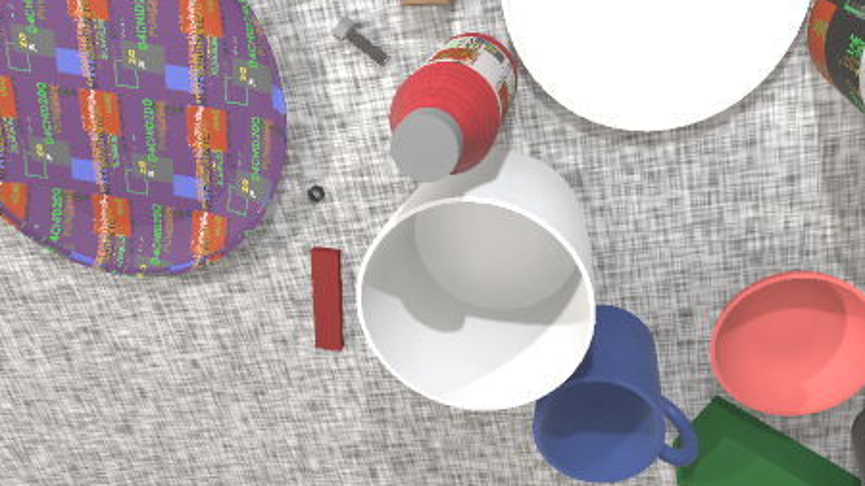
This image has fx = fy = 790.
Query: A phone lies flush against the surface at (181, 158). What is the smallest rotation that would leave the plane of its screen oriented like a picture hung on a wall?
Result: 90°
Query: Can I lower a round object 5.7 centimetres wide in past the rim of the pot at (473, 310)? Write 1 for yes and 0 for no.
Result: 1
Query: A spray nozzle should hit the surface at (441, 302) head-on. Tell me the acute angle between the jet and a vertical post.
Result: 83°
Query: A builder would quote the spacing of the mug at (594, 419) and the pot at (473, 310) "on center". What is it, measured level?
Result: 10.9 centimetres
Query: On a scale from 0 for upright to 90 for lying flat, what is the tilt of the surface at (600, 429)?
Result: 1°
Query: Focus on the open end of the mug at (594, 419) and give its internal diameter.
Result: 7.0 centimetres
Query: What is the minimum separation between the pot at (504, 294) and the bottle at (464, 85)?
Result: 0.9 centimetres
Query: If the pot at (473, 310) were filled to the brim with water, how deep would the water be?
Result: 10.1 centimetres
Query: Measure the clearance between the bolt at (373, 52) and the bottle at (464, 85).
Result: 2.4 centimetres
